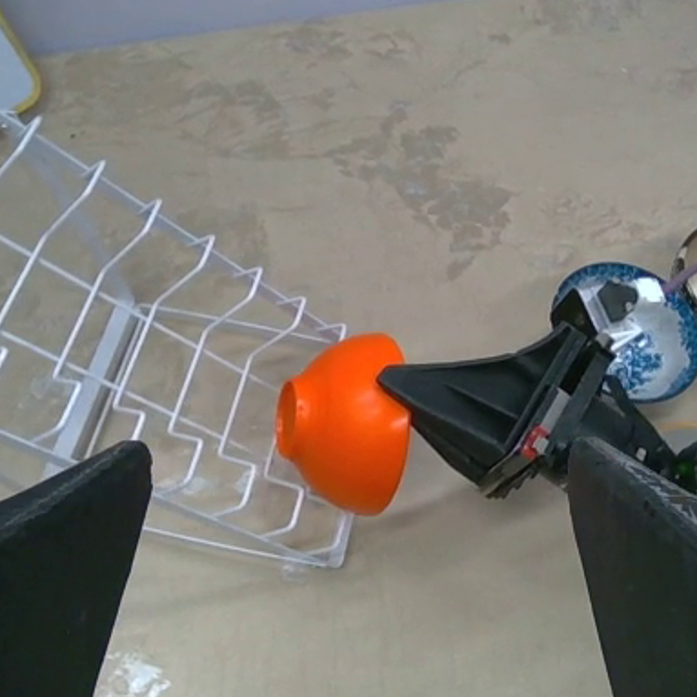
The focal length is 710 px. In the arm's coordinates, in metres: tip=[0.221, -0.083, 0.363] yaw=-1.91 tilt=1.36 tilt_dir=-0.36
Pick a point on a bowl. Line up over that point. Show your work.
Bowl: at (656, 366)
Going straight down, the gripper lands at: (314, 649)
Gap right in the image ≈ 0.250 m
Gap up in the image ≈ 0.200 m
Image right, in the arm's axes = (cos(yaw), sin(yaw)) = (cos(-1.91), sin(-1.91)) = (-0.333, -0.943)
Image up, in the arm's axes = (-sin(yaw), cos(yaw)) = (0.943, -0.333)
Move = gap right × image right + gap up × image up = 0.250 × (-0.333, -0.943) + 0.200 × (0.943, -0.333) = (0.105, -0.302) m
Target = tip + move = (0.221, -0.083) + (0.105, -0.302) = (0.326, -0.385) m
Distance to move = √(0.105² + (-0.302)²) = 0.320 m
Lined up already (within 0.02 m)? 0.320 ≥ 0.02, so no
